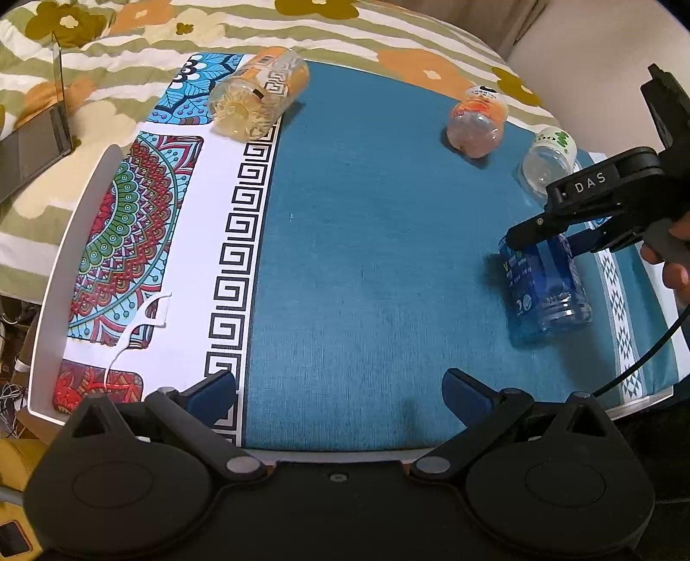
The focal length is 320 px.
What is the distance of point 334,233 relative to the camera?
0.757ft

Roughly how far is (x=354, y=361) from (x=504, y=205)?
227mm

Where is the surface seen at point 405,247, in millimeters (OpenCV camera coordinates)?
(51, -39, 241)

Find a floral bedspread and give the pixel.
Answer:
[129, 56]

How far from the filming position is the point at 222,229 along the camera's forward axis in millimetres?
212

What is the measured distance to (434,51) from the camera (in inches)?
28.37

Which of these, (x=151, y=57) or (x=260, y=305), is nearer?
(x=260, y=305)

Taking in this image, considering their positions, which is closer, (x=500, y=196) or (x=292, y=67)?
(x=292, y=67)

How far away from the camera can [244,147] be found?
239 millimetres

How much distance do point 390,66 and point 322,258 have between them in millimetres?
703

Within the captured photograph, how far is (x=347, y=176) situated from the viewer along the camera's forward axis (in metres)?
0.252

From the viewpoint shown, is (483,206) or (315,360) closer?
(315,360)

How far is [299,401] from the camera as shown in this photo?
0.187m

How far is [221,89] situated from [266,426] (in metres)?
0.240

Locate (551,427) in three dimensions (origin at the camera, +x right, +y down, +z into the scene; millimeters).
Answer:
(58, 35, 69)

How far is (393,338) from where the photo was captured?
0.214 meters

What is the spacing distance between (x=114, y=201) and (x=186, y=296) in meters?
0.097

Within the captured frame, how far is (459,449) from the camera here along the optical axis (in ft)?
0.214
